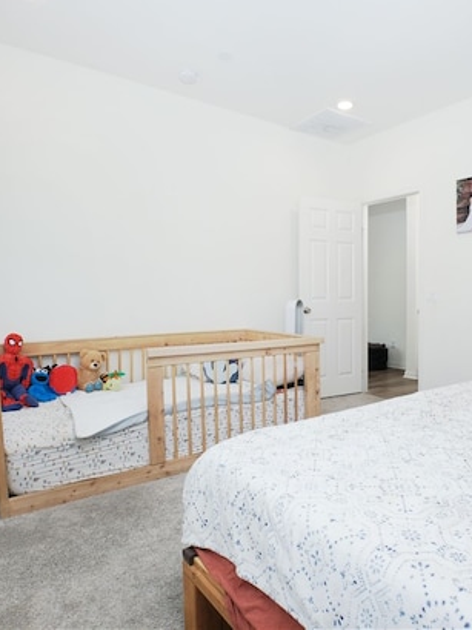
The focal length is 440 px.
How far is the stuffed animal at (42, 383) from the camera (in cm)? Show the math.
Opposite edges: (43, 368), (43, 403)
Real size ≈ 22.0 cm
Apparent size = 403 - 368 = 35 px
Depth = focal length · real size / apparent size = 440 · 22.0 / 35 = 276.6 cm
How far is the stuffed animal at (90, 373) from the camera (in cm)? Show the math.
Opposite edges: (92, 349), (92, 391)
Real size ≈ 28.4 cm
Apparent size = 391 - 349 = 42 px
Depth = focal length · real size / apparent size = 440 · 28.4 / 42 = 297.5 cm
